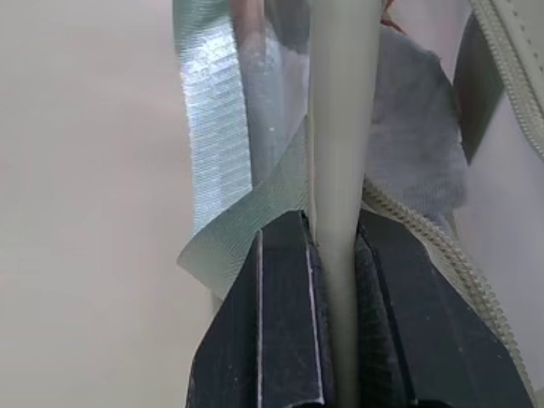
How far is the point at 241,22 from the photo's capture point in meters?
0.17

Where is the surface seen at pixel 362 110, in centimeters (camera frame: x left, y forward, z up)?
(-1.3, 8.5, 1.4)

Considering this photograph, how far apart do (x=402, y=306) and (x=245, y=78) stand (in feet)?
0.38

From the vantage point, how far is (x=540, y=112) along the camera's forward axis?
100mm

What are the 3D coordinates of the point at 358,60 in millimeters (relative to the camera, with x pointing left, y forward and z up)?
(-13, 85, 21)

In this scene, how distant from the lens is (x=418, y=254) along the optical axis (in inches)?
2.89

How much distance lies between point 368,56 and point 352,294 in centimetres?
3.5

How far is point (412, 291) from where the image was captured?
0.223ft

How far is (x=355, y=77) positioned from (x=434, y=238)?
0.089ft

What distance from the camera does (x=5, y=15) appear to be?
0.873 feet

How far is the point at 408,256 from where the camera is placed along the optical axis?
0.239 feet

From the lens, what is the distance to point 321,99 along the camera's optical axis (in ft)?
0.28

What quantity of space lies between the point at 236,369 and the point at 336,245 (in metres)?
0.02

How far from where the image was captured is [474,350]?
62 mm

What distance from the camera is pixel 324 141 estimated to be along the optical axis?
0.274 ft

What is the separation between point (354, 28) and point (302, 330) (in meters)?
0.05

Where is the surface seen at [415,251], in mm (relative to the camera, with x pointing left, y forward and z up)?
(-18, 74, -6)
